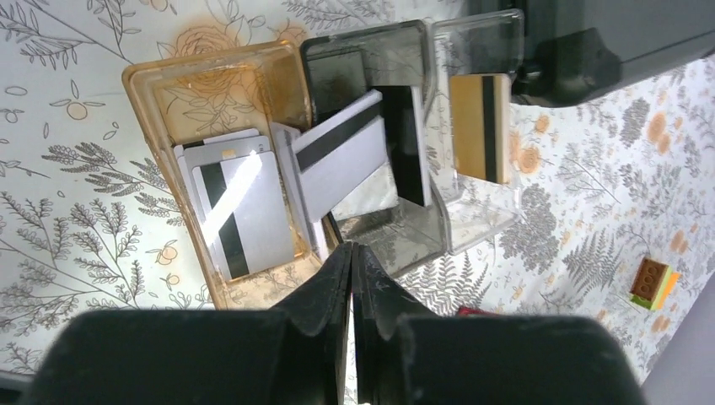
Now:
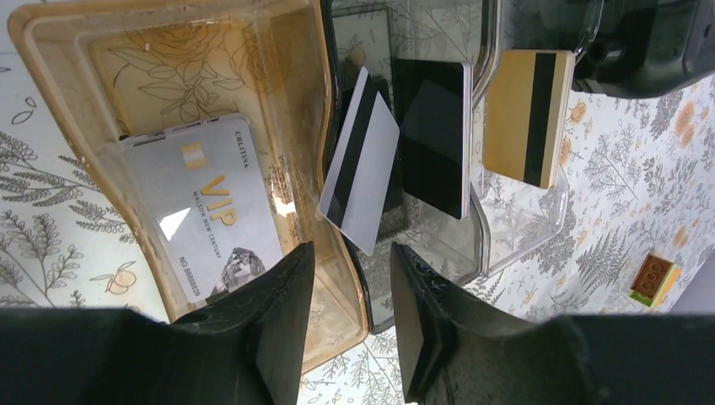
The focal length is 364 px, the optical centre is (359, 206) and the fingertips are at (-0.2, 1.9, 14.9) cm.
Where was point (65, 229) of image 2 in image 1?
[131, 213]
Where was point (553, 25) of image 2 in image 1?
[495, 55]
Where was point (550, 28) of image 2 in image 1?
[493, 57]
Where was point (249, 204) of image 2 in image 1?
[261, 198]
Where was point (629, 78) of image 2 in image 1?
[549, 91]
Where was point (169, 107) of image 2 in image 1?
[202, 126]
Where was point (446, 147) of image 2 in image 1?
[412, 153]
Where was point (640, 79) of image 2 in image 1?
[559, 92]
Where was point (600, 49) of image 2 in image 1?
[523, 71]
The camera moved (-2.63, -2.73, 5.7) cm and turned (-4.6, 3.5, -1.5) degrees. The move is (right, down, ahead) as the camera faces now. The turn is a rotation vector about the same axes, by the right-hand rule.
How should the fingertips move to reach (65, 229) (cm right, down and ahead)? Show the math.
Same point in image 1: (131, 213)
Lens distortion: small
Corrected for the turn = (131, 213) rotated by (4.6, -3.5, 1.5) degrees = (98, 177)
Shift in y = 177 - 229 = -52 px
Pixels from centre = 177 - 206 = -29 px
Depth = (focal length * move down - pixels from centre * move ahead) / shift = (364 * (-2.73) - (-29) * 5.7) / (-52) = (-993.72 - (-165.3)) / (-52) = -828.42 / (-52) = 15.9 cm
Right of the camera ≈ -13.0 cm
Down from the camera ≈ 1.0 cm
From the fingertips = (right, down, depth) - fingertips = (-13.0, 1.0, 15.9) - (-0.2, 1.9, 14.9) = (-12.8, -0.9, 1.0) cm
Between the fingers? no
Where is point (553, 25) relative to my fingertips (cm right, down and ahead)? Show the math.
Same point in image 1: (495, 55)
Lens distortion: small
Corrected for the turn = (495, 55) rotated by (4.6, -3.5, 1.5) degrees = (479, 27)
Shift in x = 479 - 553 = -74 px
Pixels from centre = 479 - 359 = 120 px
Depth = (focal length * move right - pixels from centre * move ahead) / shift = (364 * (-2.63) - 120 * 5.7) / (-74) = (-957.32 - 684) / (-74) = -1641.32 / (-74) = 22.2 cm
Right of the camera ≈ 12.0 cm
Down from the camera ≈ -11.2 cm
From the fingertips = (right, down, depth) - fingertips = (12.0, -11.2, 22.2) - (-0.2, 1.9, 14.9) = (12.2, -13.1, 7.3) cm
Between the fingers? no
